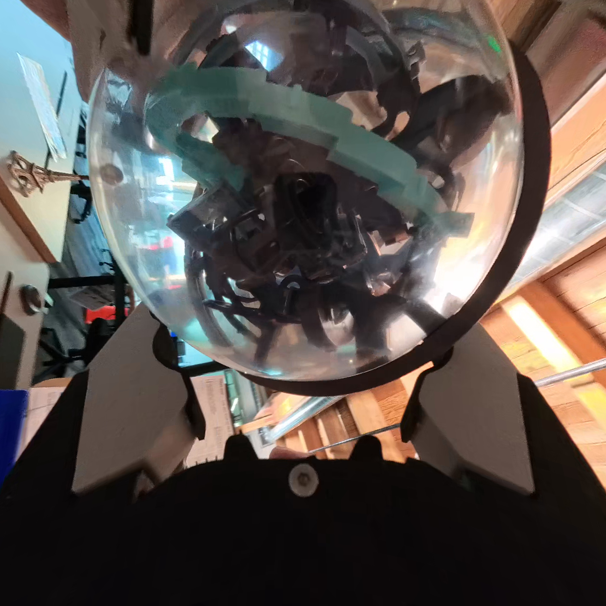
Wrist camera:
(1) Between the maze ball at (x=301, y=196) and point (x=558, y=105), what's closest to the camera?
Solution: maze ball at (x=301, y=196)
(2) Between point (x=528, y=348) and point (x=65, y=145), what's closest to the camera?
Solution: point (x=65, y=145)
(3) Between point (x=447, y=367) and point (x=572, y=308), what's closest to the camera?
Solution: point (x=447, y=367)
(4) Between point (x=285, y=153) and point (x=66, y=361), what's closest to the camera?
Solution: point (x=285, y=153)
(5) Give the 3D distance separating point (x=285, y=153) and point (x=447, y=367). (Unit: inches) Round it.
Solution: 3
